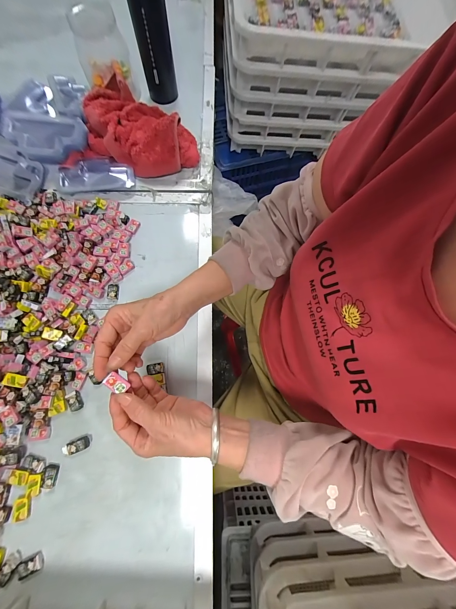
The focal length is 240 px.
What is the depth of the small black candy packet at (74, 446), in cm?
35.3
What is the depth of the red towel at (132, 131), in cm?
47.5
